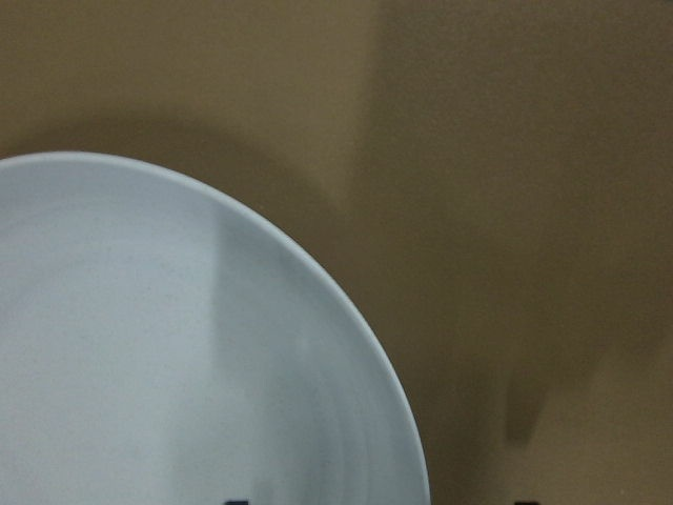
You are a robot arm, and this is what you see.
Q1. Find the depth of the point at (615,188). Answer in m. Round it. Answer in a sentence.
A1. From where the picture was taken, the point at (615,188) is about 0.15 m away.

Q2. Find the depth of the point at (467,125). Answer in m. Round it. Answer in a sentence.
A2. From where the picture was taken, the point at (467,125) is about 0.15 m away.

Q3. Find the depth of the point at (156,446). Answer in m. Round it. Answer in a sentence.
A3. From where the picture was taken, the point at (156,446) is about 0.19 m away.

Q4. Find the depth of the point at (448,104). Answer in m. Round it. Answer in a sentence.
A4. From where the picture was taken, the point at (448,104) is about 0.15 m away.

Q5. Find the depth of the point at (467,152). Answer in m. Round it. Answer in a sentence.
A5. From where the picture was taken, the point at (467,152) is about 0.16 m away.

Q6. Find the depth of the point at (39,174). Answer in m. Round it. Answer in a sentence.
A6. From where the picture was taken, the point at (39,174) is about 0.15 m away.

